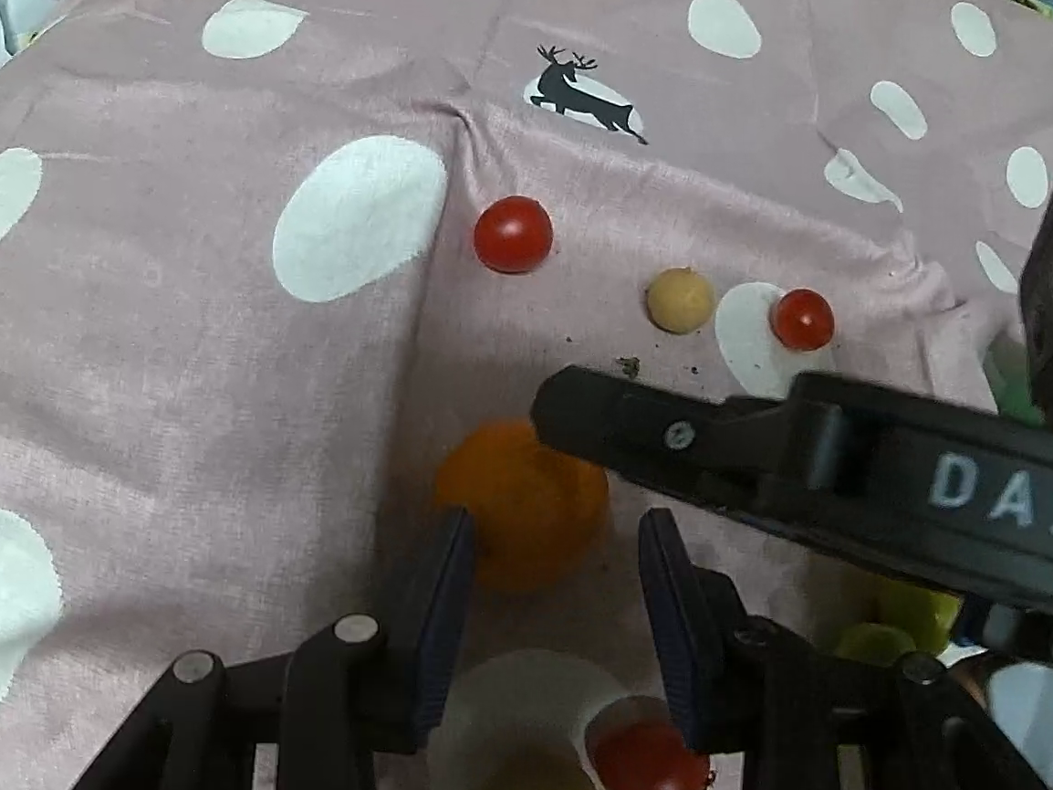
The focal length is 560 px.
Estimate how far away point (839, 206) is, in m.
0.29
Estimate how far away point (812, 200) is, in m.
0.28
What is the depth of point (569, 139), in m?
0.21
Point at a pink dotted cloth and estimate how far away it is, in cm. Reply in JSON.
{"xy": [135, 334], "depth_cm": 14.4}
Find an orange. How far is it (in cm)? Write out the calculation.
Location: (521, 501)
Edges: (442, 462), (587, 555)
Size in pixels = sqrt((587 - 442)^2 + (555 - 462)^2) = 172 px
Actual size ≈ 4.0 cm
Depth = focal length * actual size / size in pixels = 560 * 4.0 / 172 = 13.0 cm
